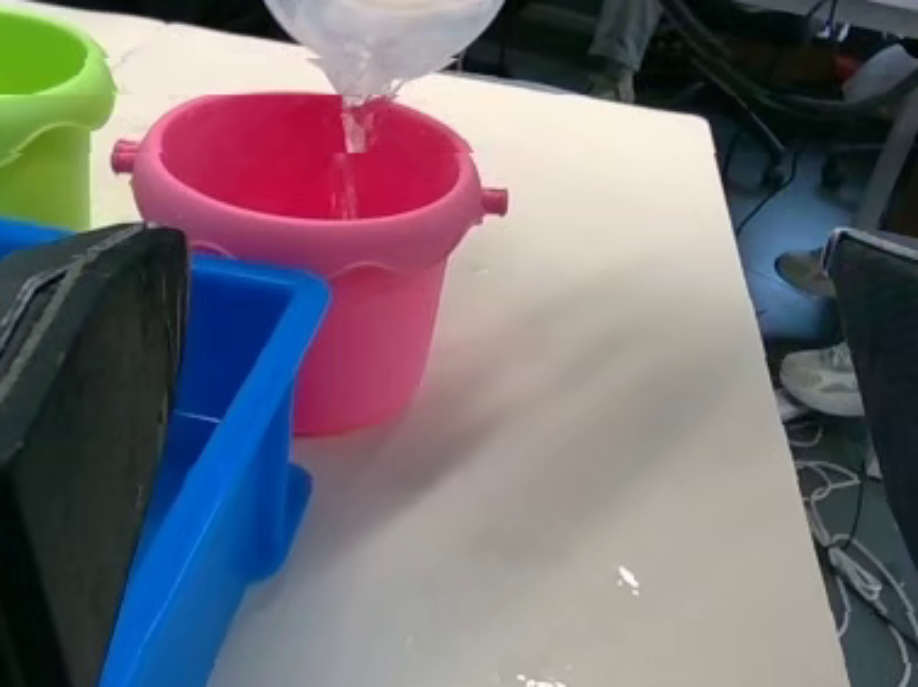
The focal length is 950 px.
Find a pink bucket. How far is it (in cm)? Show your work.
Position in the image: (246, 173)
Opposite edges: (247, 96), (429, 354)
Span in pixels = sqrt((429 - 247)^2 + (354 - 96)^2) = 316 px
Physical span ≈ 11.3 cm
Depth = focal length * physical span / span in pixels = 950 * 11.3 / 316 = 34.0 cm
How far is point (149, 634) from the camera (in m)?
0.161
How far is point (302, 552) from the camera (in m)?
0.284
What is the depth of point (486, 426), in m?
0.348
